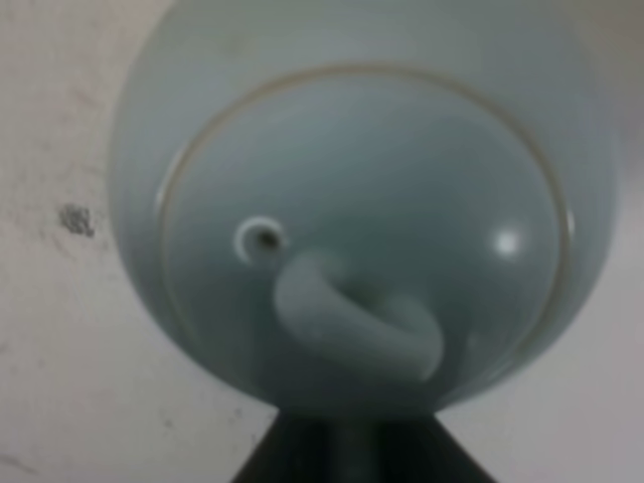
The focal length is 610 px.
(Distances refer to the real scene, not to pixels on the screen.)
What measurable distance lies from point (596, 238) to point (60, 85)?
13.0 centimetres

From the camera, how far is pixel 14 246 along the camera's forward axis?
6.53 inches

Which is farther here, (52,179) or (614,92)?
(52,179)

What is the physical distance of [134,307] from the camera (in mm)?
171

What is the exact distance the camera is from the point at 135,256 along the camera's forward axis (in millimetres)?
162

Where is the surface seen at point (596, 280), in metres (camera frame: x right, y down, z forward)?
(0.066, 0.009, 0.151)

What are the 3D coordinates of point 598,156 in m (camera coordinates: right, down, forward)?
(0.061, -0.019, 0.138)

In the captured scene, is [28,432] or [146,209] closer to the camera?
[146,209]

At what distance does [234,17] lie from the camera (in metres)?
0.134

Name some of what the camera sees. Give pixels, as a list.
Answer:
- teapot (362, 201)

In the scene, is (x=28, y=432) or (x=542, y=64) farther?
(x=28, y=432)

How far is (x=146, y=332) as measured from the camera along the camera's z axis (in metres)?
0.174

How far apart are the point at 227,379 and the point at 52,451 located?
72mm

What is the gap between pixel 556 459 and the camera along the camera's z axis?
18.0 centimetres

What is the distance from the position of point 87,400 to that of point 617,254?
156 mm

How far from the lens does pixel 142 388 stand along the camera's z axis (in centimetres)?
18.5

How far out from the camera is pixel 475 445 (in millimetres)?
181
